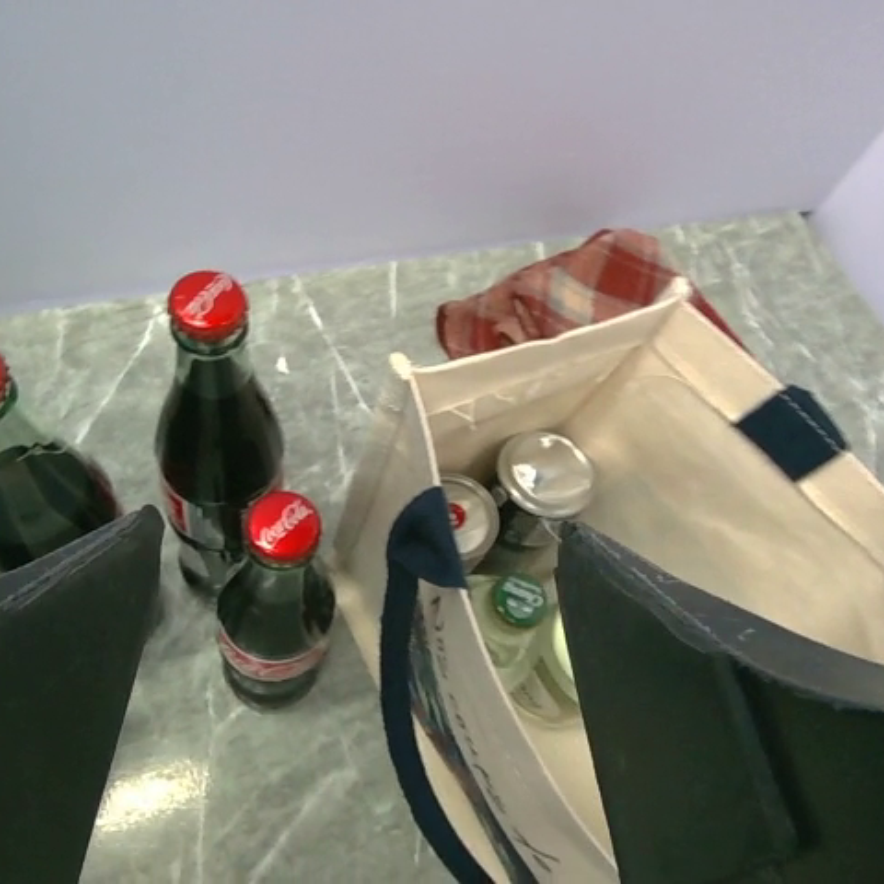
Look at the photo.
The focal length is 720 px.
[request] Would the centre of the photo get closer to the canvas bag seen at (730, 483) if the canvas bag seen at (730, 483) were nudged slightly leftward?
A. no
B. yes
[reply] B
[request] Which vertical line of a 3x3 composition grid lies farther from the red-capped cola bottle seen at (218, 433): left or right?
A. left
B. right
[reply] B
